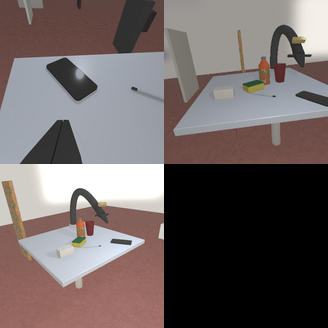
Between the spot at (143, 49) and the pen @ (148, 93), the one closer to the camera is the pen @ (148, 93).
The phone @ (72, 78) has a depth from the camera of 12.0 in.
In terms of distance to the camera, between the spot at (103, 38) and the spot at (122, 75) the larger belongs to the spot at (103, 38).
Subtracting the depth of the spot at (159, 122) from that of the spot at (146, 28) gives 82.5 in.
From where the picture was taken, the spot at (38, 125) is about 9.0 in away.
